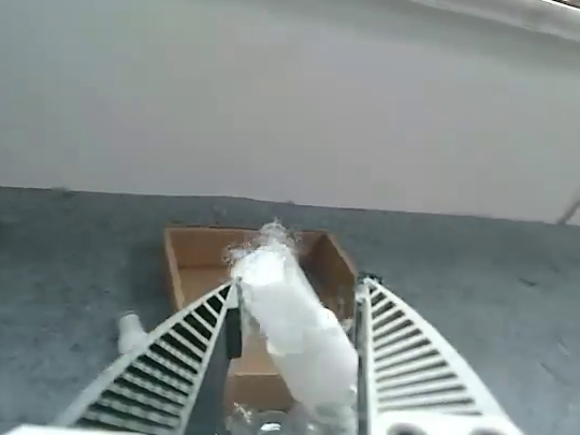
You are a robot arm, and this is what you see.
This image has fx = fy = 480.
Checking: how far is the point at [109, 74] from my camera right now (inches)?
In camera coordinates, the point at [109, 74] has a depth of 17.7 inches.

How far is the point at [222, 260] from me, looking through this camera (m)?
Seen from the camera, the point at [222, 260] lies at a depth of 0.448 metres.

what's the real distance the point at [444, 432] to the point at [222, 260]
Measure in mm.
The segment joining the point at [444, 432] and the point at [222, 260] has a length of 381 millimetres.

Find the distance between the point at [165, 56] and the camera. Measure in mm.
Seen from the camera, the point at [165, 56] lies at a depth of 455 millimetres.

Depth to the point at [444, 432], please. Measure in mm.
The point at [444, 432] has a depth from the camera of 78 millimetres.

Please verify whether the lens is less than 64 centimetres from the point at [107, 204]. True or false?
true

